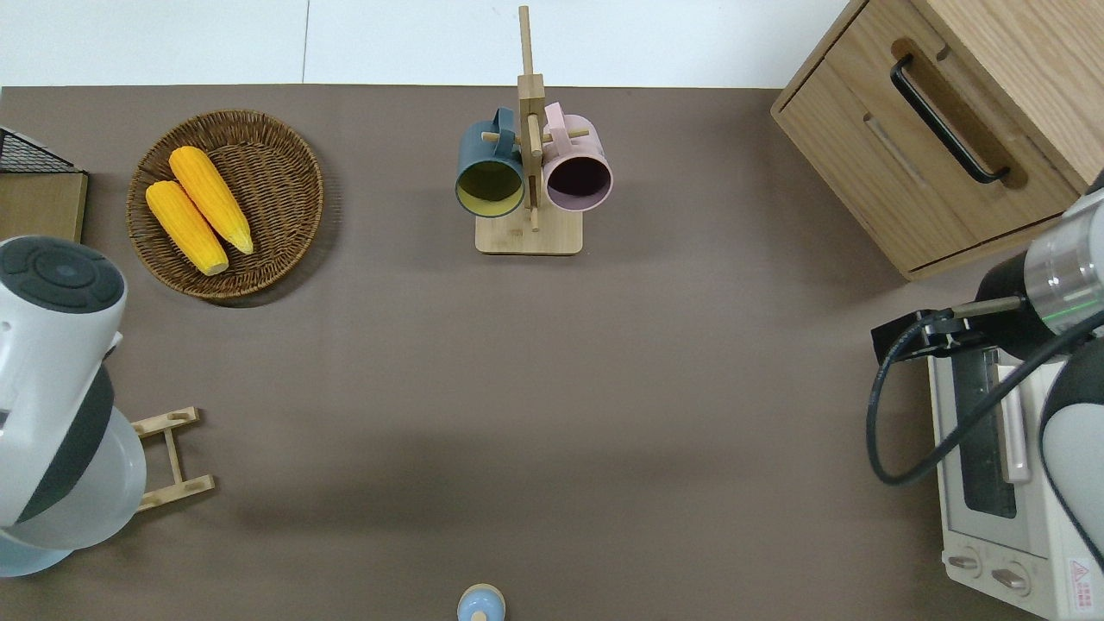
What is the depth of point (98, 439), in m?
0.393
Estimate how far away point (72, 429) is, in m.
0.373
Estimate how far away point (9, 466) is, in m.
0.345
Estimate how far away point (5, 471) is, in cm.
34.4
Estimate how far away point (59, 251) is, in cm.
39.1
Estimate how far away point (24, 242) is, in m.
0.380
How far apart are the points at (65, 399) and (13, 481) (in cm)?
5.2
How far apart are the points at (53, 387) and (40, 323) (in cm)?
4.0
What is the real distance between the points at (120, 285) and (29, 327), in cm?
5.8
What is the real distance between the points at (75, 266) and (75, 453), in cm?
12.1
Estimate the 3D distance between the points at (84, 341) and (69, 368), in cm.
1.9
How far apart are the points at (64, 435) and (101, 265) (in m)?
0.114
